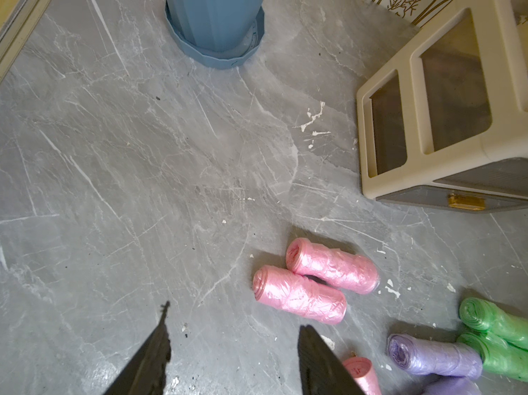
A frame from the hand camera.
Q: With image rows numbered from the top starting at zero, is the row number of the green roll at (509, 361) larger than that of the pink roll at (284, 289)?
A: Yes.
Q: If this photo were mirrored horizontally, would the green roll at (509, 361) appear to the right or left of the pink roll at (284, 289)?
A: Left.
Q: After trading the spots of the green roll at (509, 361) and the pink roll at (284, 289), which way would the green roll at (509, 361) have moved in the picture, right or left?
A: Left.
